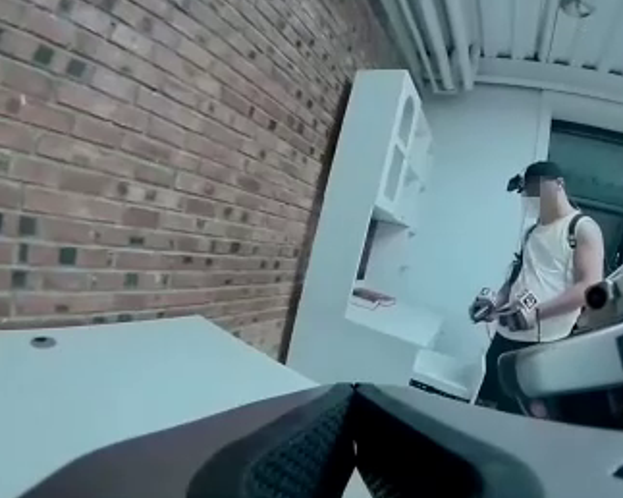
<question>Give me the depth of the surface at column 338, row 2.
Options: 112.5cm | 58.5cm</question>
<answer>112.5cm</answer>
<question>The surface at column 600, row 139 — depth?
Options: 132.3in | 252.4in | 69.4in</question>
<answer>69.4in</answer>
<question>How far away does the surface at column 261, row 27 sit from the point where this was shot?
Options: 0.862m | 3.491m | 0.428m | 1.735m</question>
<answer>0.862m</answer>
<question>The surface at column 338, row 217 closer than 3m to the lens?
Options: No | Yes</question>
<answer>Yes</answer>
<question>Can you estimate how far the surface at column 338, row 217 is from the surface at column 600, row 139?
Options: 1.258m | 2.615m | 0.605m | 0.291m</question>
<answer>2.615m</answer>
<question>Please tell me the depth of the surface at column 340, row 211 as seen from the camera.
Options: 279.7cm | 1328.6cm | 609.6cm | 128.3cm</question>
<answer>128.3cm</answer>
